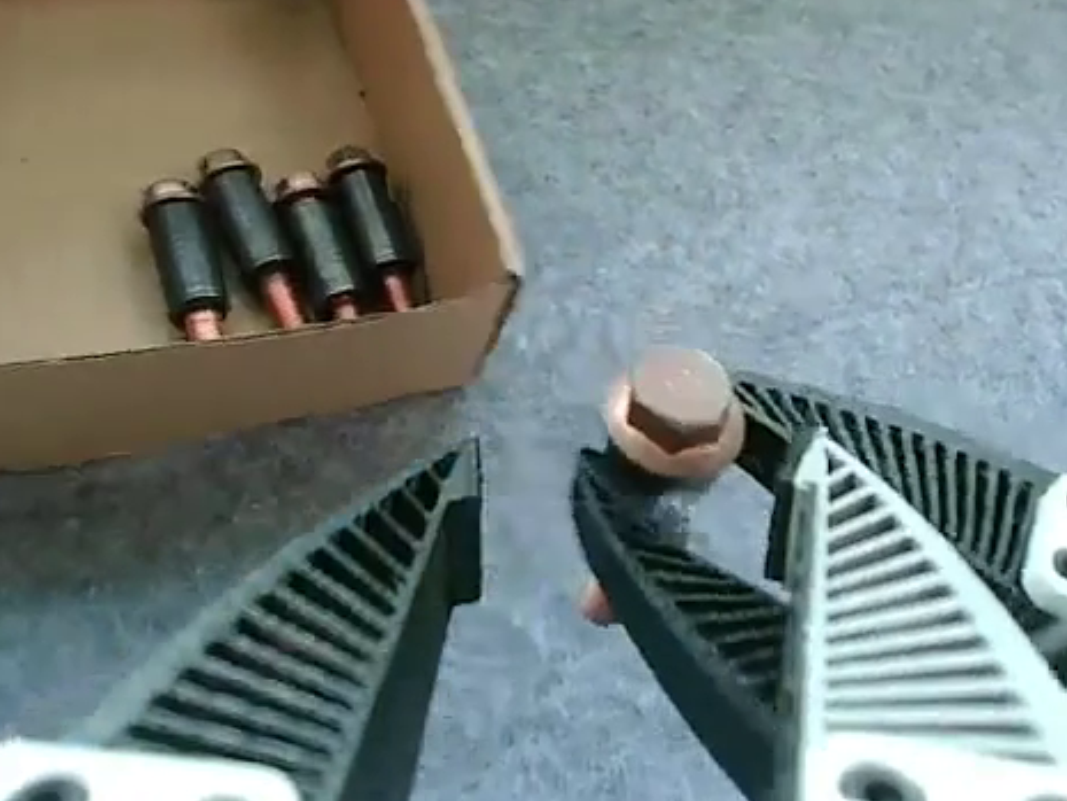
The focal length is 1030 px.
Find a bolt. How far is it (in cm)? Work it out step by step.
Position in the image: (680, 405)
Endpoints: (630, 397), (736, 404)
Size in pixels = √((736 - 630)² + (404 - 397)²) = 106 px
Real size ≈ 1.5 cm
Depth = focal length × real size / size in pixels = 1030 × 1.5 / 106 = 14.6 cm
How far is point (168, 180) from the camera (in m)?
0.305
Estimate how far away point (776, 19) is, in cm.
45.2
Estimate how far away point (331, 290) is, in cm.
30.3
